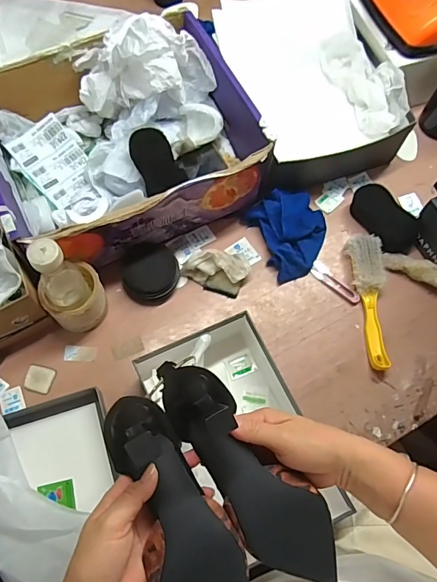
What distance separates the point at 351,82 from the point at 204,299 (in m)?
0.463

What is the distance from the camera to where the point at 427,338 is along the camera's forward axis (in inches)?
27.36

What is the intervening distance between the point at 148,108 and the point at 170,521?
605mm

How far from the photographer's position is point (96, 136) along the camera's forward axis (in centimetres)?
78.9

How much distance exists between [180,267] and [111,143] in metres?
0.233

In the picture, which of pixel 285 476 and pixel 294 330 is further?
pixel 294 330

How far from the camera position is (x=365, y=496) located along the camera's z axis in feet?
1.210

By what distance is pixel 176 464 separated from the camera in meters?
0.358

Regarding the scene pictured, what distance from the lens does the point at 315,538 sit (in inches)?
14.52

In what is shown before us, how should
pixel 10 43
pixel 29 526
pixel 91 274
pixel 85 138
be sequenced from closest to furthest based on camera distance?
pixel 29 526
pixel 91 274
pixel 85 138
pixel 10 43

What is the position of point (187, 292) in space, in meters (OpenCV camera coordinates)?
(-0.051, 0.005, 0.707)

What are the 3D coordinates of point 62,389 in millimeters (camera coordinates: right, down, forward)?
(-240, 153, 630)

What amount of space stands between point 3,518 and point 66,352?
24.9cm

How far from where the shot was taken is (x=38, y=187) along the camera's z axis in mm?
726

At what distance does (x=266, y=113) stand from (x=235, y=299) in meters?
0.354

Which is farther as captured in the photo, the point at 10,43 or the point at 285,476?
the point at 10,43

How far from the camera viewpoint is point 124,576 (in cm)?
30.9

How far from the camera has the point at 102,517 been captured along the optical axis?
31.7 centimetres

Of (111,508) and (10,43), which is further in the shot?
(10,43)

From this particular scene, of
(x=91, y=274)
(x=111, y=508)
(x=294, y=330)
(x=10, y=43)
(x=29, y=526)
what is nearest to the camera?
(x=111, y=508)

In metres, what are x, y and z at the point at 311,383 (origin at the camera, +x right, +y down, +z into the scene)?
(0.146, 0.147, 0.661)

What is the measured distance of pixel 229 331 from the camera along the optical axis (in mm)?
669

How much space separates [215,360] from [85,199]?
0.336 metres
